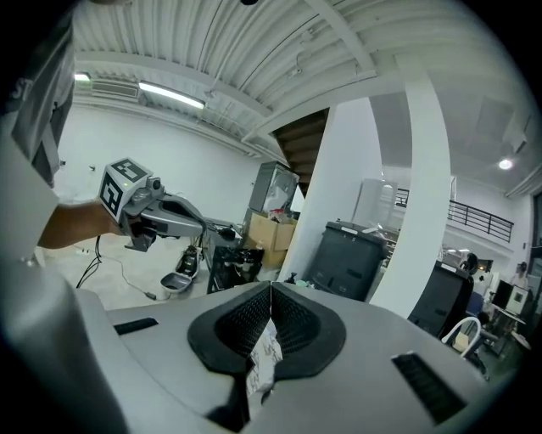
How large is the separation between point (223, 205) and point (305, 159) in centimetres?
228.0

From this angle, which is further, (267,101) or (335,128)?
(267,101)

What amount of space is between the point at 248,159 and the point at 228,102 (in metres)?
1.672

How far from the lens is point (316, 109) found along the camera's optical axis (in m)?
1.278

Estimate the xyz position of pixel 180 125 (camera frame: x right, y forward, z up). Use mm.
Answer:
(-2018, 2137, 2048)

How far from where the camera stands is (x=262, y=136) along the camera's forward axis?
7.848ft

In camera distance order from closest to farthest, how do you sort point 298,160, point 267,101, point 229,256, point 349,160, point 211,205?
point 229,256, point 349,160, point 267,101, point 298,160, point 211,205

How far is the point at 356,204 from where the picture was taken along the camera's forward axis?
1.833 m

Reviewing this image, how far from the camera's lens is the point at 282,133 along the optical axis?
7.087 feet

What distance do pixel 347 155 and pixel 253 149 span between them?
7.801ft

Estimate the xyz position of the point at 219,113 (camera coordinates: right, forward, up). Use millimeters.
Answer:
(-1069, 2121, 2145)

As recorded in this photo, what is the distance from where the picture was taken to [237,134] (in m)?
2.921

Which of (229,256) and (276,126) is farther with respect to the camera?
(276,126)

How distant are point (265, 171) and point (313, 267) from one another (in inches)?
64.68

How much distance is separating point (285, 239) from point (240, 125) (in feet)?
8.901

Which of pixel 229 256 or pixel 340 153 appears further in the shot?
pixel 340 153

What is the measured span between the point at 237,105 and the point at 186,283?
295.8 centimetres

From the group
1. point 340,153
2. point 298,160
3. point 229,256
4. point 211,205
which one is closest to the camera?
point 229,256

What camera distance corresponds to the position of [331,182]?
1.293 meters

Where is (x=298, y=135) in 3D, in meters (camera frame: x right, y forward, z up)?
(0.503, 2.057, 1.472)

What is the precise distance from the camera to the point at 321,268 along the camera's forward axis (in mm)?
1044

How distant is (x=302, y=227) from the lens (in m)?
1.217

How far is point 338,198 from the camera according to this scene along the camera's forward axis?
1.464 m
